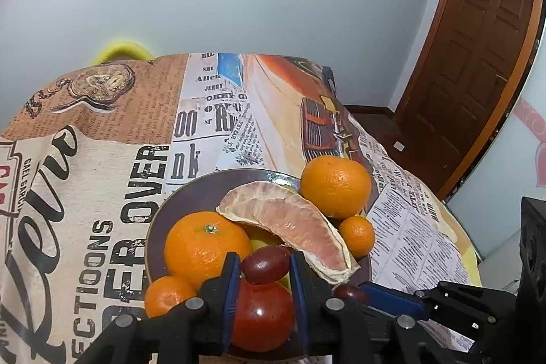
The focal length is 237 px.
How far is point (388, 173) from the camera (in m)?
0.314
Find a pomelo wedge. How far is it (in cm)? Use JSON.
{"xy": [286, 224], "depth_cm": 15.7}
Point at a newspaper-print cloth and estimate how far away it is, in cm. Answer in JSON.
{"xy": [74, 181], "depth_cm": 20.0}
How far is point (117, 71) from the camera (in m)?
0.326
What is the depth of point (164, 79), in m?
0.352
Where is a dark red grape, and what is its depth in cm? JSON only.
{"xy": [265, 264], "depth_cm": 11.3}
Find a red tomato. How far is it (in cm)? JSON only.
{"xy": [263, 316], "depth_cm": 11.8}
